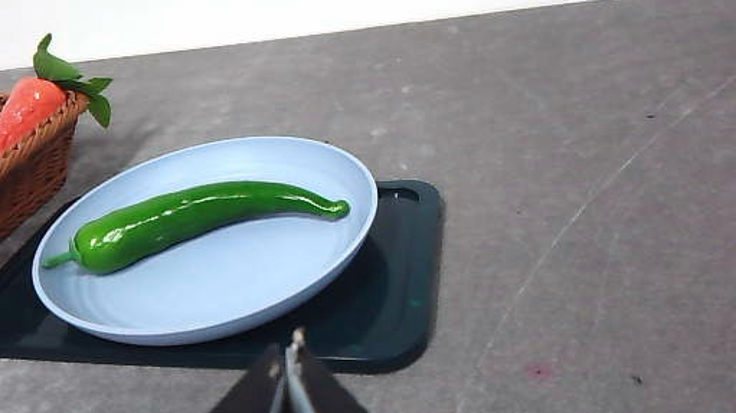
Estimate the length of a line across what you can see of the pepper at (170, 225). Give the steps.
Physical size: about 14.4 cm
Edge pixels: (70, 249), (313, 191)
Size in the image = sqrt((313 - 70)^2 + (249 - 191)^2) = 250 px
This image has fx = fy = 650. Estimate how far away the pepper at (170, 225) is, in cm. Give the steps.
Depth = focal length * physical size / size in the image = 650 * 14.4 / 250 = 37.4 cm
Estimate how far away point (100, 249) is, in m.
0.37
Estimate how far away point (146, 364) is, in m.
0.32
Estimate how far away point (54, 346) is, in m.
0.34
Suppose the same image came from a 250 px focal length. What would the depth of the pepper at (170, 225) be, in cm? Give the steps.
Depth = focal length * physical size / size in the image = 250 * 14.4 / 250 = 14.4 cm
